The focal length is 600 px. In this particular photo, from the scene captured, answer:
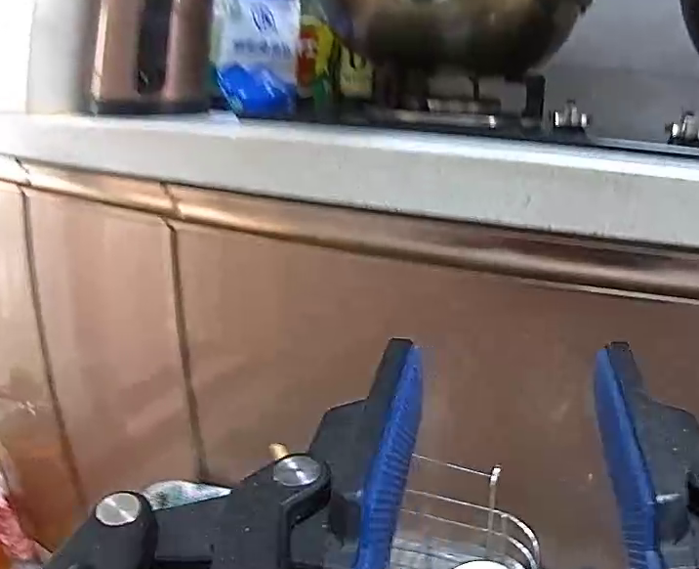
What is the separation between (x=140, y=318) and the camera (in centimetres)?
56.8

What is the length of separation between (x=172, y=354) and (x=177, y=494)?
0.443 ft

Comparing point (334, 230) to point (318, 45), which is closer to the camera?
point (334, 230)

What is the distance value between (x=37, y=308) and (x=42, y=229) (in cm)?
10.7

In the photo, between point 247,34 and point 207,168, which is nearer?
point 207,168

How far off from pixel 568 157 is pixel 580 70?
22.89 inches

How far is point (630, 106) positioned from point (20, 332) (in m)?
0.93

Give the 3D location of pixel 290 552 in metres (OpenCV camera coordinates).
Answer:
(-0.009, 0.035, 0.074)

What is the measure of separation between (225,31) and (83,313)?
35.7 centimetres

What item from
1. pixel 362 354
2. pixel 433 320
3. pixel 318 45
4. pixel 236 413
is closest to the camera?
pixel 433 320

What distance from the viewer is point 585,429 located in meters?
0.39

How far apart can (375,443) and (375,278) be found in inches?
13.33

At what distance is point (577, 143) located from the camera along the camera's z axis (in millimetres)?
419

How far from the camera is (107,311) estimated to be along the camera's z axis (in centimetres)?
59.3

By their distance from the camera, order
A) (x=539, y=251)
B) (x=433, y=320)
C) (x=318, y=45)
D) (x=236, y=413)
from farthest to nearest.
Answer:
(x=318, y=45) → (x=236, y=413) → (x=433, y=320) → (x=539, y=251)

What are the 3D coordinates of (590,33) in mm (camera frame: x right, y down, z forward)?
(355, -380, 802)

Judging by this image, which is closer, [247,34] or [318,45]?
[247,34]

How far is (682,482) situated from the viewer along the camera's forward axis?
0.234ft

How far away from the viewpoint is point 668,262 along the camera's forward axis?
0.33m

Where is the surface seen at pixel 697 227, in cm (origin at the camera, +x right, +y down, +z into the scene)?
(20.3, -3.0, 31.0)

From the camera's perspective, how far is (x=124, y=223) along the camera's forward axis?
1.781 ft

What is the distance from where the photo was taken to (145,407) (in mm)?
608

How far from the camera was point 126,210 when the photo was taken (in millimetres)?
536
